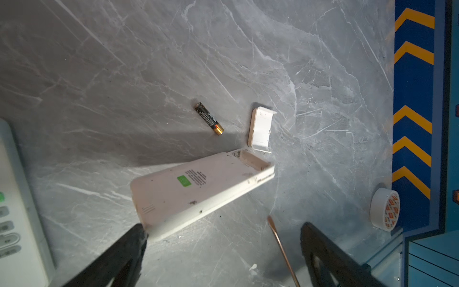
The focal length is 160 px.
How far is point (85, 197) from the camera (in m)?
0.146
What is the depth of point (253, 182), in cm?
15.3
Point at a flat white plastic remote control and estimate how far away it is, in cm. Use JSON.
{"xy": [193, 189], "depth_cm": 13.2}
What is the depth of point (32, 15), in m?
0.127
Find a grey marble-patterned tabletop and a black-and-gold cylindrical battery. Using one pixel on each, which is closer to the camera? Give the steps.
Grey marble-patterned tabletop: at (124, 62), depth ≈ 15.6 cm
Black-and-gold cylindrical battery: at (209, 118), depth ≈ 18.8 cm
Depths: 15.6 < 18.8
Closer to the camera: grey marble-patterned tabletop
